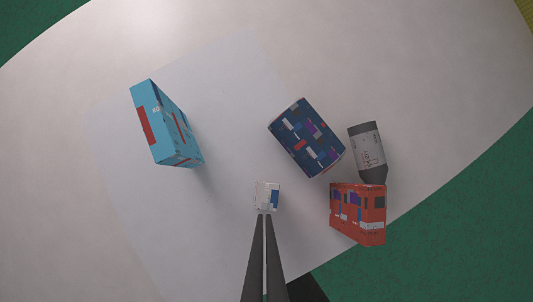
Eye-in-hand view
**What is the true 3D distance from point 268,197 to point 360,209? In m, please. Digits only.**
0.119

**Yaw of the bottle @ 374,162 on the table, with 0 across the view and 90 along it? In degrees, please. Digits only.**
75

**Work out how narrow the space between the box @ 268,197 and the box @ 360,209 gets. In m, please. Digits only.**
0.095

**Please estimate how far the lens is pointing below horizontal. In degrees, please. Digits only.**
84

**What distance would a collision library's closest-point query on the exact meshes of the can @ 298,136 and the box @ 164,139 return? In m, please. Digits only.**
0.112

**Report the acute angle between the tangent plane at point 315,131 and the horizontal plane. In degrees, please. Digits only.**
11

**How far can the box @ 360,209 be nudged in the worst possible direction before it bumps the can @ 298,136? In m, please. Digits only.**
0.030

